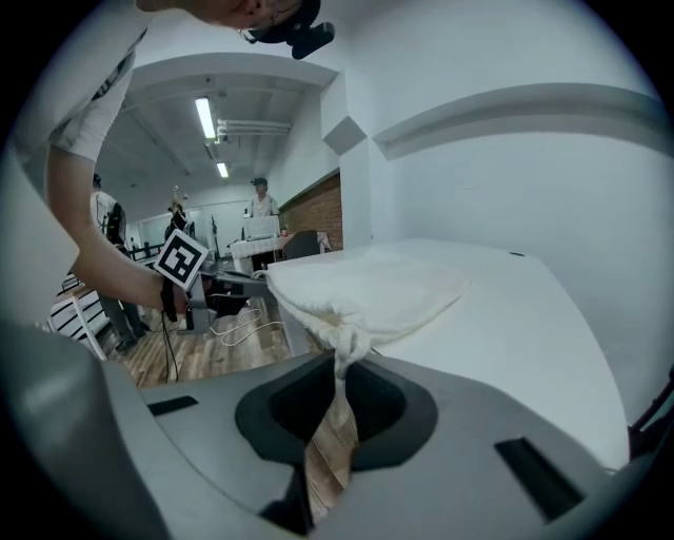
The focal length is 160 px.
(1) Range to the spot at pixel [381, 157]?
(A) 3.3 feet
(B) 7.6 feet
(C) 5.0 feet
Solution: A
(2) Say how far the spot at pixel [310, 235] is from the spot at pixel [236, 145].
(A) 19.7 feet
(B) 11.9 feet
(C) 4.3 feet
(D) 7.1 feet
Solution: B
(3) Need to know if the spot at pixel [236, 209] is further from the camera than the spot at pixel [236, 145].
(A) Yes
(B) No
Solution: A
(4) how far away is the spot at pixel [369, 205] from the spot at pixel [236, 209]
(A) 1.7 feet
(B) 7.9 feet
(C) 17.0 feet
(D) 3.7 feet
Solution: C
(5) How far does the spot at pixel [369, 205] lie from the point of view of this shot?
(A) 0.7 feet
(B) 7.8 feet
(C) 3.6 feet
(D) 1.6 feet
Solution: C
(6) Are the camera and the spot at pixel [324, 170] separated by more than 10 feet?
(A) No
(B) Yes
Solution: A
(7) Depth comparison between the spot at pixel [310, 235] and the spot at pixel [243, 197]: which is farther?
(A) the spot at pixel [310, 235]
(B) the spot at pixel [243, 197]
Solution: B
